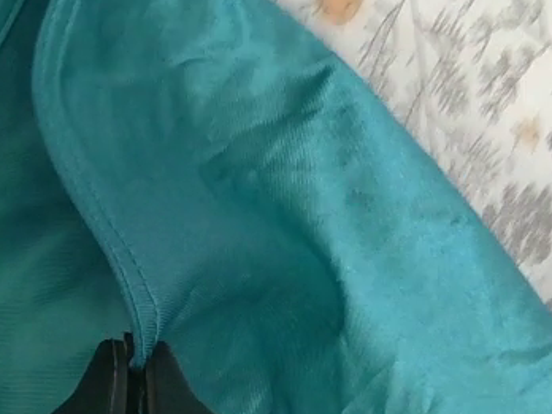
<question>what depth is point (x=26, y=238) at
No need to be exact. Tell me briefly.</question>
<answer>Roughly 19cm from the viewpoint.</answer>
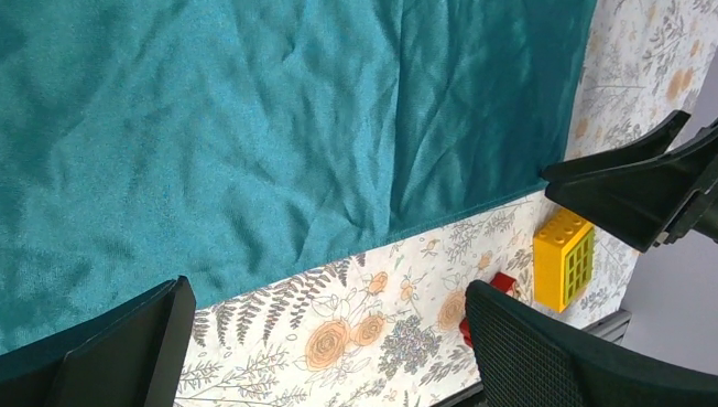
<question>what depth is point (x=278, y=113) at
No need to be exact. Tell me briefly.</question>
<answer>Roughly 25cm from the viewpoint.</answer>
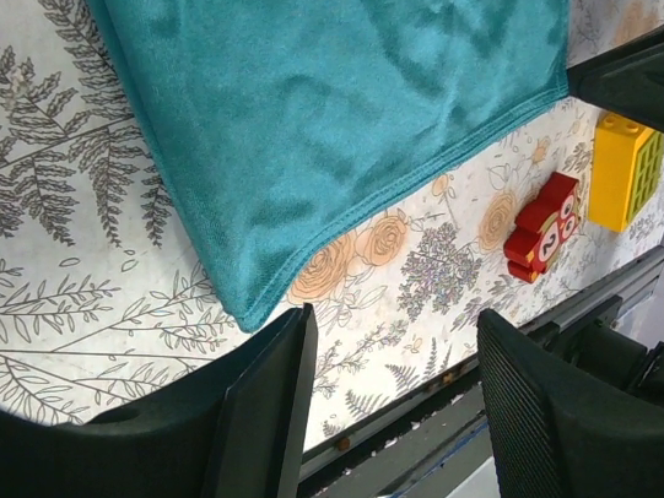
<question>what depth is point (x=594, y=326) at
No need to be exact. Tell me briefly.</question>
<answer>Roughly 54cm from the viewpoint.</answer>
